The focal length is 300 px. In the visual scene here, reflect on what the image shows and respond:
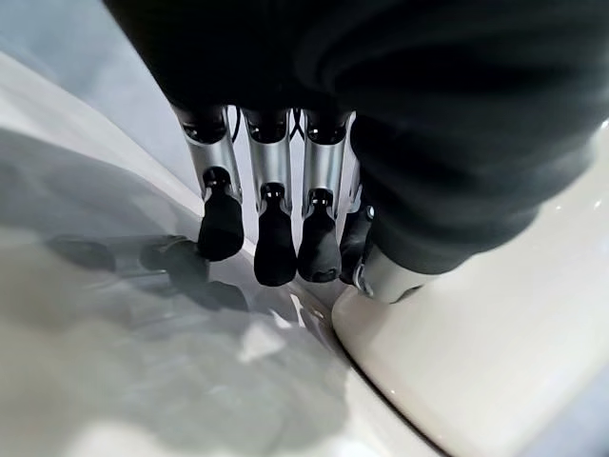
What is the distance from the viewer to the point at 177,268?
0.333ft

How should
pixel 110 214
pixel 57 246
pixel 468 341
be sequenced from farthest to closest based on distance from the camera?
pixel 468 341 → pixel 110 214 → pixel 57 246

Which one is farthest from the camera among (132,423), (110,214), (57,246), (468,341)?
(468,341)

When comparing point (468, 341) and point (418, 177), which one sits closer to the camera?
point (418, 177)

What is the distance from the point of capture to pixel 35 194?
0.259ft

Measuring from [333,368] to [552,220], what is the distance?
0.120 meters

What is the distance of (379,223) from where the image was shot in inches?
3.67

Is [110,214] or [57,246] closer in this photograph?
[57,246]

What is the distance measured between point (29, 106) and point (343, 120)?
0.138m

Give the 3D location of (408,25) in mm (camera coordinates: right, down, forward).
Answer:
(14, -31, 42)

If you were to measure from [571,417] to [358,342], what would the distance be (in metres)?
0.128

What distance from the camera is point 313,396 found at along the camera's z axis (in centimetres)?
9.5

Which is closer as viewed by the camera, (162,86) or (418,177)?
(418,177)

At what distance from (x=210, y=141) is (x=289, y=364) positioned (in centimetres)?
9.1

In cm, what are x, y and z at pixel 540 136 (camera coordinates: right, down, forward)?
(3.6, -1.7, 4.6)

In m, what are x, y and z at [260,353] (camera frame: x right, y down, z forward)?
(-0.015, 0.034, 0.093)

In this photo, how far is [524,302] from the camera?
13.6 centimetres

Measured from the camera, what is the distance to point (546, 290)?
13.6 cm

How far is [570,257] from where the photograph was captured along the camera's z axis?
13.5 centimetres

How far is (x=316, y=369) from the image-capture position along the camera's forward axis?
0.113m

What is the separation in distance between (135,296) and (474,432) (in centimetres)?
15.2

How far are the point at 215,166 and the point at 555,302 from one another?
0.531ft

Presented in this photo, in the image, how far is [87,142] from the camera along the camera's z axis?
0.141 metres
